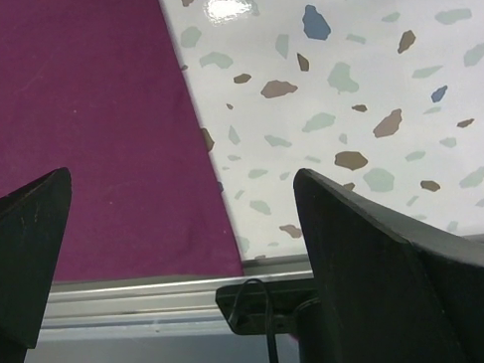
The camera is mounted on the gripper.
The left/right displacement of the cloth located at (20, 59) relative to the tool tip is 4.1 inches left.
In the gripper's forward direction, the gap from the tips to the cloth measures 4.4 inches.
